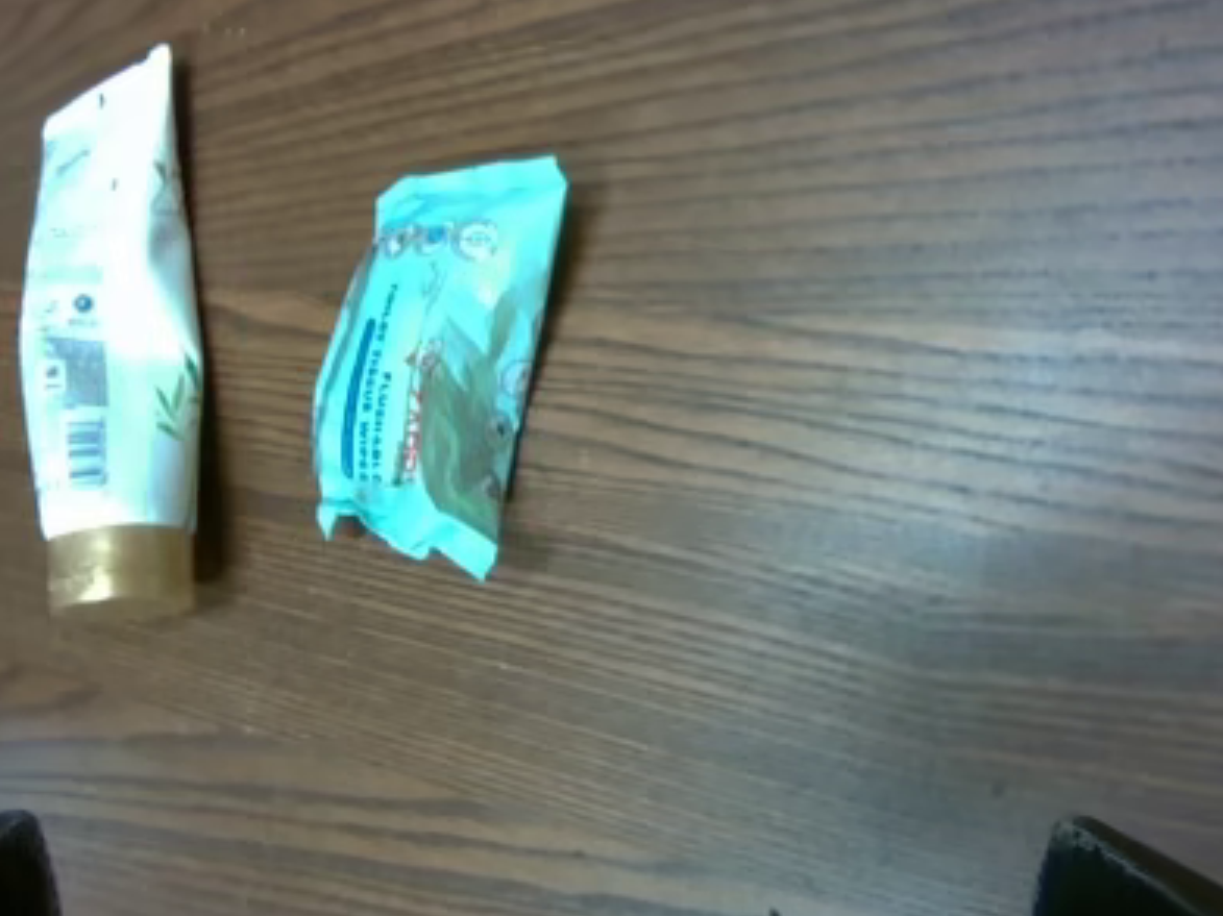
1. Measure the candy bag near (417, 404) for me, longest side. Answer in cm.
12.1
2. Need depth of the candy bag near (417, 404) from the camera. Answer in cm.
29.1
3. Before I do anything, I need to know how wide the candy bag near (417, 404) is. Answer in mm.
61
